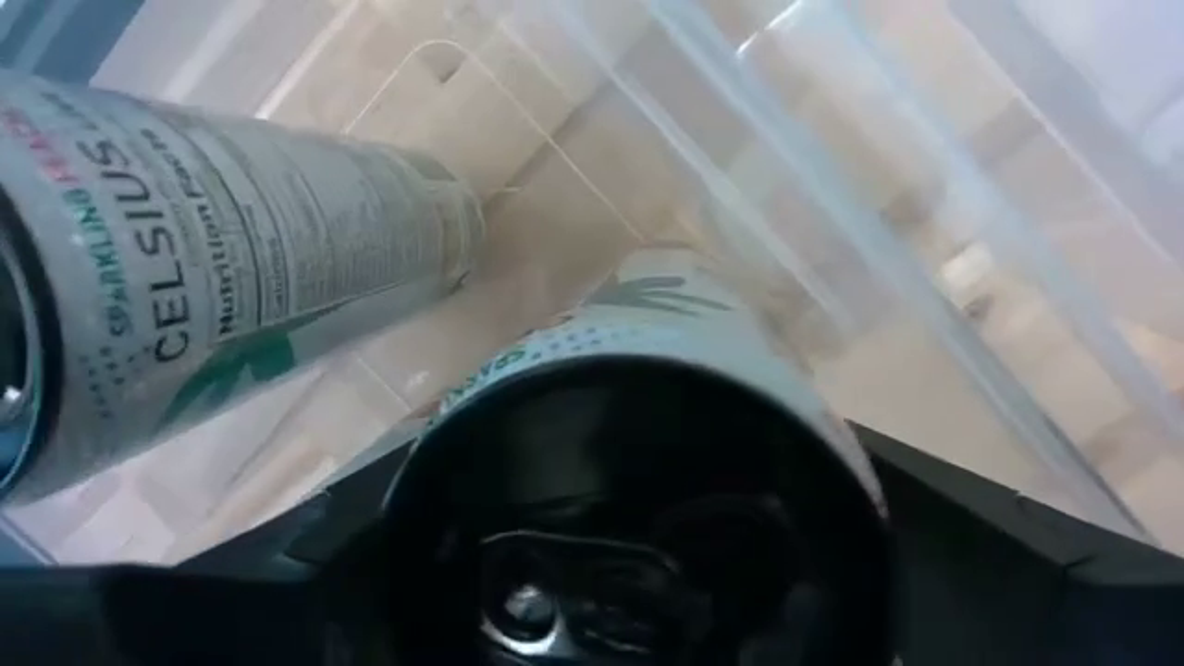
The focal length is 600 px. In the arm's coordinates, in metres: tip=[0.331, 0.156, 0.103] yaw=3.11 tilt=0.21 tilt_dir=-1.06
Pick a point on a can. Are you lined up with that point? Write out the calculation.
Can: at (224, 241)
Going straight down, the gripper lands at: (652, 443)
Error right in the image: about -0.064 m
Error up in the image: about 0.037 m
Image right, in the arm's axes = (cos(yaw), sin(yaw)) = (cos(3.11), sin(3.11)) = (-1.000, 0.032)
Image up, in the arm's axes = (-sin(yaw), cos(yaw)) = (-0.032, -1.000)
Move = error right * image right + error up * image up = -0.064 * (-1.000, 0.032) + 0.037 * (-0.032, -1.000) = (0.063, -0.039) m
Goal = tip + move = (0.331, 0.156) + (0.063, -0.039) = (0.394, 0.117) m
Length of the move = sqrt(0.063^2 + (-0.039)^2) = 0.074 m
Lined up (within 0.02 m)? 0.074 >= 0.02, so no
